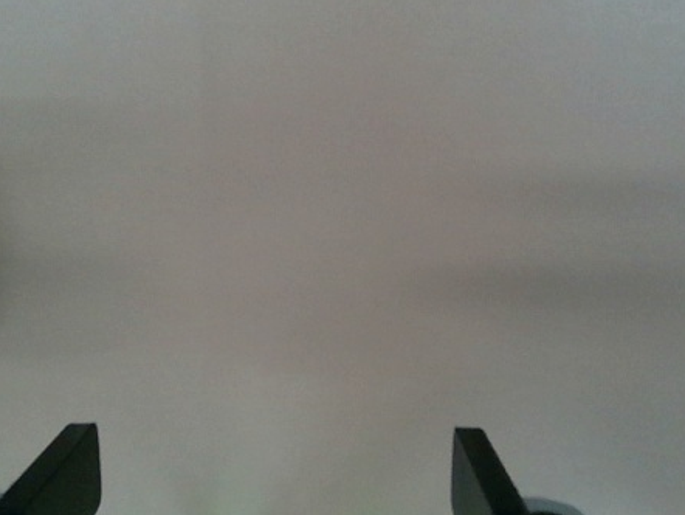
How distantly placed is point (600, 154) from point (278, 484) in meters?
0.479

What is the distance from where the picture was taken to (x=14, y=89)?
51.7cm

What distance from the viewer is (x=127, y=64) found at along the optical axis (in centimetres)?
51.1

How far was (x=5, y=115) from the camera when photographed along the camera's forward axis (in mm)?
526

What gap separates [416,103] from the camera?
52.7 cm

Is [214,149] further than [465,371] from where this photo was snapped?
No

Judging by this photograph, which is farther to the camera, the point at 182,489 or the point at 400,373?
the point at 182,489

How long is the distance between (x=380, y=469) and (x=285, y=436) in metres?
0.110

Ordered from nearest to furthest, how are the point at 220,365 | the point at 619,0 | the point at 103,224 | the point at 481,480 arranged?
the point at 481,480
the point at 619,0
the point at 103,224
the point at 220,365

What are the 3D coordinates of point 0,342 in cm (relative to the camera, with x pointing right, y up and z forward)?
(-35.2, -8.7, 60.9)

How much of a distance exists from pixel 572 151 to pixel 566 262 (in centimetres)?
10.9

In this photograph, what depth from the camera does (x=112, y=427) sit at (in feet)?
2.125

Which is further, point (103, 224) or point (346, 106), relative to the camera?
point (103, 224)

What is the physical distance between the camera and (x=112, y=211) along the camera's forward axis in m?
0.560

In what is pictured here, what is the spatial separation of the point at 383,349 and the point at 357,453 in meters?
0.130

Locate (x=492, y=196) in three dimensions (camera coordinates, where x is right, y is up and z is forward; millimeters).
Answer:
(139, 57, 559)

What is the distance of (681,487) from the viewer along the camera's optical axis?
681 millimetres

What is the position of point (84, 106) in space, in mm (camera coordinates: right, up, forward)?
(-232, 136, 524)

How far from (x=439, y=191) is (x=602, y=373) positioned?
0.261m

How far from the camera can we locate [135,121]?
0.529 meters

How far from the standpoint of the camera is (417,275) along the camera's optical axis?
0.587 m

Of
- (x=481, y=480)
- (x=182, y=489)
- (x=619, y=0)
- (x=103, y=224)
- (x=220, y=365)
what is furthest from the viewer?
(x=182, y=489)

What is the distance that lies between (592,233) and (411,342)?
203mm
